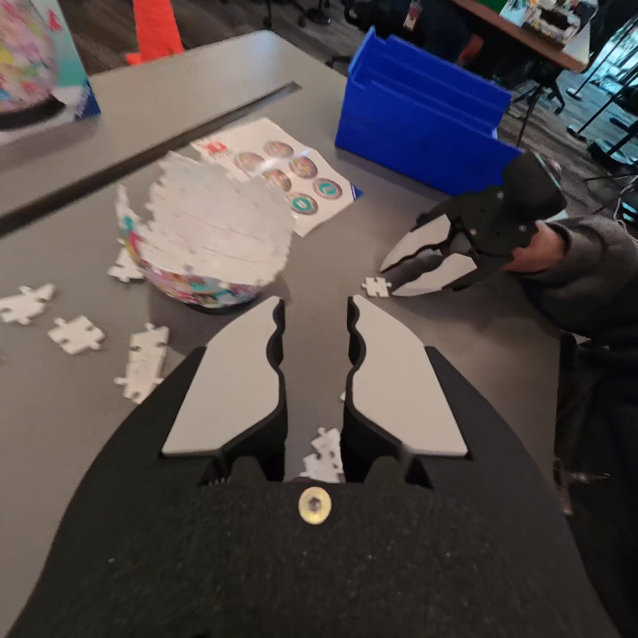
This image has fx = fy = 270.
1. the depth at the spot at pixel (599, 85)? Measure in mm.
3755 mm.
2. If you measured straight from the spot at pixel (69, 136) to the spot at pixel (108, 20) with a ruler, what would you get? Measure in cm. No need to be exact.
228 cm.
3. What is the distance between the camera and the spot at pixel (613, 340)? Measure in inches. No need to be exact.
14 in.
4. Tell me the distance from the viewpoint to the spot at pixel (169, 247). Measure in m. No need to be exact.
0.25 m.
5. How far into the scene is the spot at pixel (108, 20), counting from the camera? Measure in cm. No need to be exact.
162 cm.
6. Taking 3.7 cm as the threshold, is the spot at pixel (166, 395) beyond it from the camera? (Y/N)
Y.
